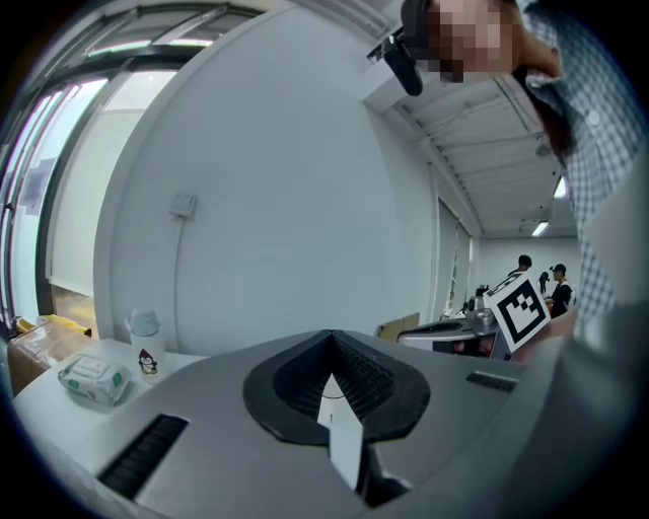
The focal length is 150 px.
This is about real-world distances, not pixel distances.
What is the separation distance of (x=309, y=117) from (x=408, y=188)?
0.942 m

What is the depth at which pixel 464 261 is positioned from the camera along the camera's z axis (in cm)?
311.5

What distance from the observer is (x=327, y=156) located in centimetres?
71.7

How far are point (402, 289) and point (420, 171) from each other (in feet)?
3.992

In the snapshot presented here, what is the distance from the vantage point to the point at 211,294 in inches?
18.64

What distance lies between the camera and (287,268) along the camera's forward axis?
0.628 m

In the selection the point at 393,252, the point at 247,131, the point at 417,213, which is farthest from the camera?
the point at 417,213

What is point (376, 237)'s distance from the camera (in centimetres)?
91.7

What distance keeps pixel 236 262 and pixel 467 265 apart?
204.61 inches

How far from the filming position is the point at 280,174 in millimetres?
598

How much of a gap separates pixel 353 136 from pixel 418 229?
3.036ft

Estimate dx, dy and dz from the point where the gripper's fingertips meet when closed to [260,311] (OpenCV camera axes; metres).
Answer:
(-0.275, 0.164, 0.458)

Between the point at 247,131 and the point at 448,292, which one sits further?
the point at 448,292

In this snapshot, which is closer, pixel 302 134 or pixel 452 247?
pixel 302 134

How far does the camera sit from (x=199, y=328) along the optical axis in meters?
0.441

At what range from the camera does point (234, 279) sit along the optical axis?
52.0 cm

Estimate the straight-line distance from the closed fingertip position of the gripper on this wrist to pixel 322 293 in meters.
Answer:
0.622

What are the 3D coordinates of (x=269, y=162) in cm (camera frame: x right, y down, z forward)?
(-24.5, -40.8, 57.0)

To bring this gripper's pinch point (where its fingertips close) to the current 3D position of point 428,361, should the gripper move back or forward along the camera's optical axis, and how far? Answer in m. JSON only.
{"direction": "back", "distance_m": 0.054}

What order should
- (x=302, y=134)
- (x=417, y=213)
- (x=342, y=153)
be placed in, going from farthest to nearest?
(x=417, y=213) > (x=342, y=153) > (x=302, y=134)

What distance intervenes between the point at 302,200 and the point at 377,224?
505 mm

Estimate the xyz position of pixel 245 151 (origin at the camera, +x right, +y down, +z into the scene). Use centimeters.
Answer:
(-33.4, -44.0, 51.5)

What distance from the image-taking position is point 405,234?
1099mm

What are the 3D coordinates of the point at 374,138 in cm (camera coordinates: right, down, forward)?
(35.2, -87.6, 92.5)

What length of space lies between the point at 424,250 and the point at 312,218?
1166mm

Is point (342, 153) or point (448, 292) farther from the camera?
point (448, 292)

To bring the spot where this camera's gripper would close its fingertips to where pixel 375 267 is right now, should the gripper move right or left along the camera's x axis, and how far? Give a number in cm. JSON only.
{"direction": "right", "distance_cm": 29.5}
